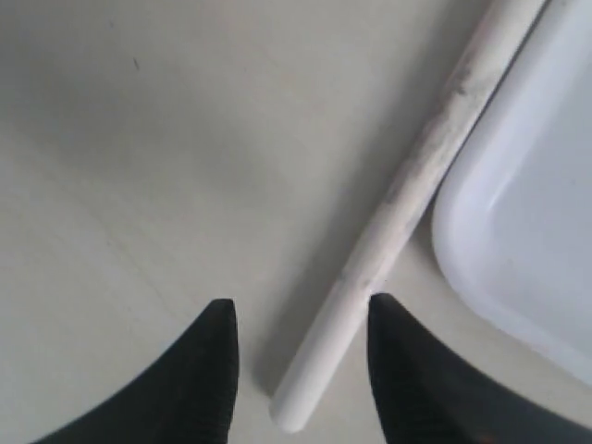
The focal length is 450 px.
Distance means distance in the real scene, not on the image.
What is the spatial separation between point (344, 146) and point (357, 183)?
0.014 meters

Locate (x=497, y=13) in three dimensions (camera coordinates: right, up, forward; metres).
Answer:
(0.064, 0.060, 0.145)

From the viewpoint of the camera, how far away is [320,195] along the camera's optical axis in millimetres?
161

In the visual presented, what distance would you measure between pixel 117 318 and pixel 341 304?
88 mm

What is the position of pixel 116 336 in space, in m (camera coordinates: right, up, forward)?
(-0.069, -0.051, 0.179)

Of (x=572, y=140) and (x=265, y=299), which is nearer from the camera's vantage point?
(x=572, y=140)

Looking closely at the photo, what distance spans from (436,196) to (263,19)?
0.085 m

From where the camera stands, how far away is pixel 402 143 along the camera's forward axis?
154 millimetres

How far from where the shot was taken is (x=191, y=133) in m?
0.168

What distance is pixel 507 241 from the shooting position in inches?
5.81

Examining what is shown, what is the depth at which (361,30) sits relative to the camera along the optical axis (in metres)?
0.155

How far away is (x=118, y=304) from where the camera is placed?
17.8 centimetres

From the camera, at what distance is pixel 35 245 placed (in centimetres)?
18.3

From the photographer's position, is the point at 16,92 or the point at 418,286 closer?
the point at 418,286

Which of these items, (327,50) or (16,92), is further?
(16,92)

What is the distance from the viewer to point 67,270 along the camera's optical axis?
0.593ft

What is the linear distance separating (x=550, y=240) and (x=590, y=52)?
58mm

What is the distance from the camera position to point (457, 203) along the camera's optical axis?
0.481 ft

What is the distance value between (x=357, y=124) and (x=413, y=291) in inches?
2.38

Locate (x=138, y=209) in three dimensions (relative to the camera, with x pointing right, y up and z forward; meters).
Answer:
(-0.059, -0.002, 0.174)

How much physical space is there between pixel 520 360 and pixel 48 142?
0.188m
